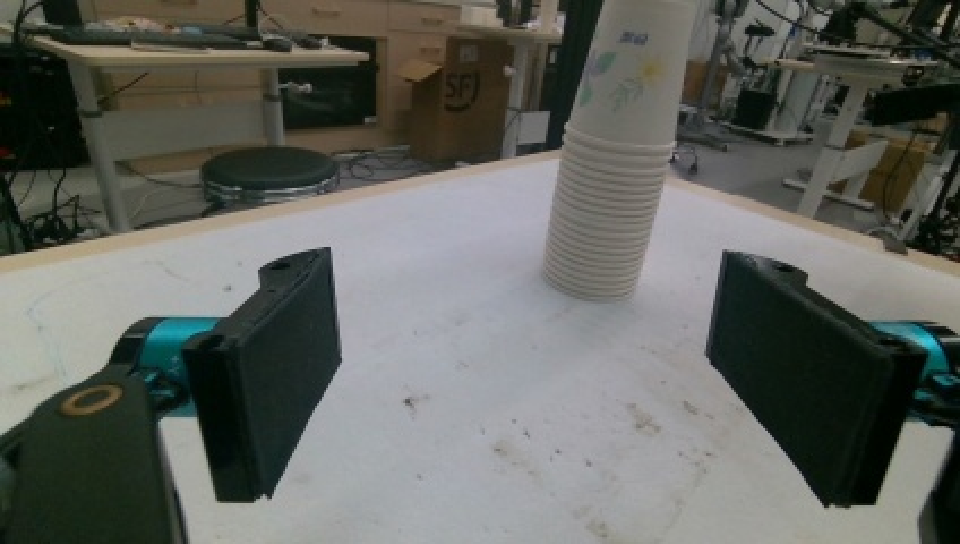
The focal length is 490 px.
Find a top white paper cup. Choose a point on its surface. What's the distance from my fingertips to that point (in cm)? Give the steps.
Where the fingertips would meet: at (522, 304), depth ≈ 11.4 cm
Top white paper cup: at (630, 80), depth ≈ 28.5 cm
Forward = object depth - fingertip depth = 28.5 - 11.4 = 17.1 cm
Right of the fingertips ≈ 7.8 cm
Down from the fingertips ≈ -11.9 cm
Total distance = sqrt(forward^2 + right^2 + down^2) = sqrt(17.1^2 + 7.8^2 + (-11.9)^2) = 22.2 cm
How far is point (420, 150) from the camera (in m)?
2.78
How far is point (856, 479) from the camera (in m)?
0.07
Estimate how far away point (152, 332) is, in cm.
7.5
